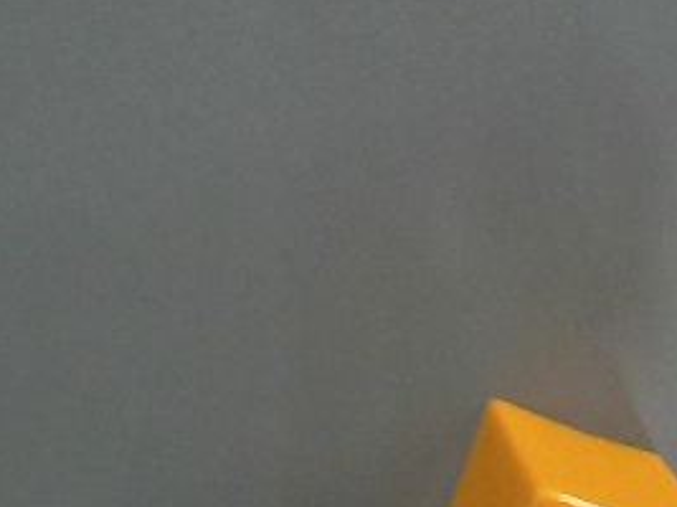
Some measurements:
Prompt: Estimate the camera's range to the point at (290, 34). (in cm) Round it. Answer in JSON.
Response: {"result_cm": 19}

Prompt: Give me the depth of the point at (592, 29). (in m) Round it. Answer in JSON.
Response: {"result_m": 0.19}

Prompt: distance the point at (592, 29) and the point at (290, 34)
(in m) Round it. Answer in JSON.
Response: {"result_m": 0.05}

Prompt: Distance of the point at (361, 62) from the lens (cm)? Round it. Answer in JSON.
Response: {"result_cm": 19}

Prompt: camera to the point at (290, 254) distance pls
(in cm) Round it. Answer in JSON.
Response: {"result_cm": 19}

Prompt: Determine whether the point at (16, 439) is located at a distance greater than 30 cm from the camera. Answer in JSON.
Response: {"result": false}

